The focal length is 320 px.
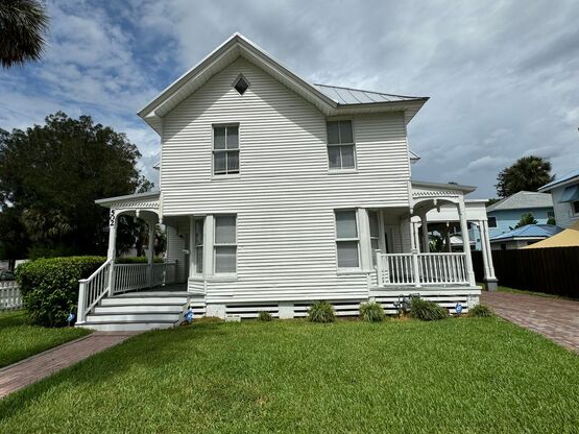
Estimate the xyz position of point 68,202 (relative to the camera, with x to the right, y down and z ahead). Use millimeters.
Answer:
(-18065, -1160, 26115)

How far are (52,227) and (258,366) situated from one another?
28281 millimetres

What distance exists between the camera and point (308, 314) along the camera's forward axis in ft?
31.4

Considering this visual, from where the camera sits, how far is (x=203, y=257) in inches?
399

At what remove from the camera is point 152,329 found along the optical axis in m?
8.90

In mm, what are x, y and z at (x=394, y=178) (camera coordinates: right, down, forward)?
(3380, -1229, 10459)

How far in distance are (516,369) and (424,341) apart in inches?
72.2

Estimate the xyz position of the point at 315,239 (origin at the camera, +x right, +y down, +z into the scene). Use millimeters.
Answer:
(810, 700, 10170)

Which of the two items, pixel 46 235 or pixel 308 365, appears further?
pixel 46 235

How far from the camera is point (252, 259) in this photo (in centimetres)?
1012

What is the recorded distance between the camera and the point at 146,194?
1056 cm

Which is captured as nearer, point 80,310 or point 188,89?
point 80,310

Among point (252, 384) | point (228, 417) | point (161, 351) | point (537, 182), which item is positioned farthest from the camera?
point (537, 182)

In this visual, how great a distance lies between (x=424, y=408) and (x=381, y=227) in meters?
7.47

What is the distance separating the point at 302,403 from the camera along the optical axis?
3.91 metres

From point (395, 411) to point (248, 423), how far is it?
1643 millimetres

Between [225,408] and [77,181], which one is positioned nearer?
[225,408]

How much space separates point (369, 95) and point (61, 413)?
37.6 feet

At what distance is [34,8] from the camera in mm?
10394

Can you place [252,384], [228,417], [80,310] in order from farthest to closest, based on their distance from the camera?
[80,310], [252,384], [228,417]

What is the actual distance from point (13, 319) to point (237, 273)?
7.49 meters

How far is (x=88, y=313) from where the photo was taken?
9.28m

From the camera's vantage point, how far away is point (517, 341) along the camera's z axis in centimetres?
644
